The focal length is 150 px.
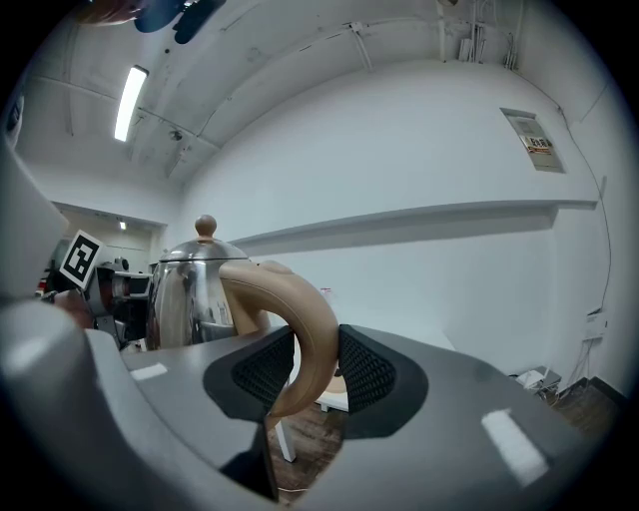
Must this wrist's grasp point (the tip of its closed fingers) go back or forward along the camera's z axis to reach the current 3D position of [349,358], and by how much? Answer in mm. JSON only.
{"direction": "back", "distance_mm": 26}

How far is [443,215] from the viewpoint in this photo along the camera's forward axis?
0.66 m

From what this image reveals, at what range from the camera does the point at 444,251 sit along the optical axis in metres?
0.66

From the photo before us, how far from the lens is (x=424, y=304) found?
686 mm

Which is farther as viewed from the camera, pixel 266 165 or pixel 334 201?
pixel 266 165

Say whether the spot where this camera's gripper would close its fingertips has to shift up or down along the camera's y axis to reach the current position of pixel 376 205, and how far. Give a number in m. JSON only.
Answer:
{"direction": "up", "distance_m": 0.313}

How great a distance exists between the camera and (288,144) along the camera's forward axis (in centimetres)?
106.7

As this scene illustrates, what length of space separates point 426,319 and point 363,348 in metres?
0.87

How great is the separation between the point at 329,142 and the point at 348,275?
90.8 centimetres

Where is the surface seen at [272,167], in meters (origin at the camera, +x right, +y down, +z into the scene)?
(-0.405, -0.729, 1.128)

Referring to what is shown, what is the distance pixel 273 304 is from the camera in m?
0.09

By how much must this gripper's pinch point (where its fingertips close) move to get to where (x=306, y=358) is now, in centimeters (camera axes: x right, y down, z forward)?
(-0.3, 2.1, -1.2)

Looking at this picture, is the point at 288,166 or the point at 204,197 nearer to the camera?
the point at 288,166

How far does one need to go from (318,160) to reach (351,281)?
83.3 centimetres

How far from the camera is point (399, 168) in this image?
0.70 meters

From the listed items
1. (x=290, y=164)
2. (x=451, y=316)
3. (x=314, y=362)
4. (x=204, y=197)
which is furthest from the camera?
(x=204, y=197)

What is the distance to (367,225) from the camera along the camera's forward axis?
0.84 metres

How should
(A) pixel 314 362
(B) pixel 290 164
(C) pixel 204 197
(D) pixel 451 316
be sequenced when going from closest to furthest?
1. (A) pixel 314 362
2. (D) pixel 451 316
3. (B) pixel 290 164
4. (C) pixel 204 197

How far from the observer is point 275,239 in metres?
1.14

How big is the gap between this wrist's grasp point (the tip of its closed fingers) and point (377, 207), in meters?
0.77

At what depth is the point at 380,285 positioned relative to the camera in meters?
0.80

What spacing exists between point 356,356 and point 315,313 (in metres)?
0.04

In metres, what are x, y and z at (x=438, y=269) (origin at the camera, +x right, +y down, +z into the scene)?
(0.613, 0.081, 0.665)

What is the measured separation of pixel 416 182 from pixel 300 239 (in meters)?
0.79

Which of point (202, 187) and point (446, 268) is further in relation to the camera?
point (202, 187)

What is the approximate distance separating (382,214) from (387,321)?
1.950 feet

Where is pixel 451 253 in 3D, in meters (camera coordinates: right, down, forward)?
(0.680, -0.007, 0.639)
